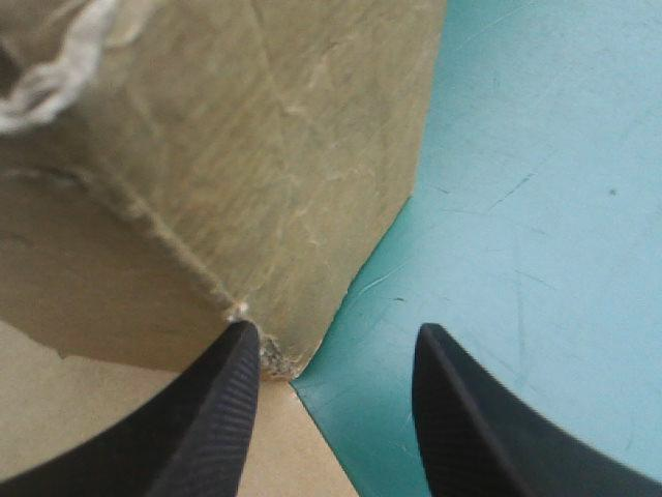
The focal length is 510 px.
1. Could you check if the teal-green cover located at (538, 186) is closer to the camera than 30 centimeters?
Yes
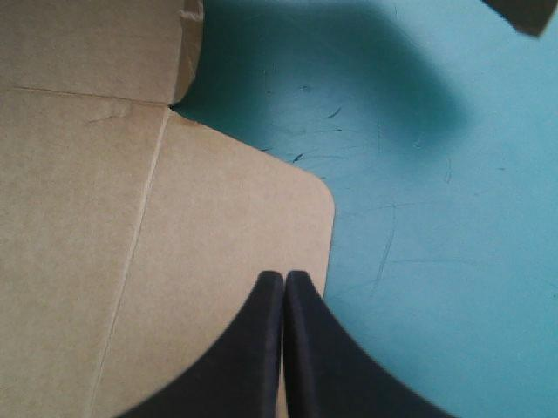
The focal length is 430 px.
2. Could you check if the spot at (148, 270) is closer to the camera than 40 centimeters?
Yes
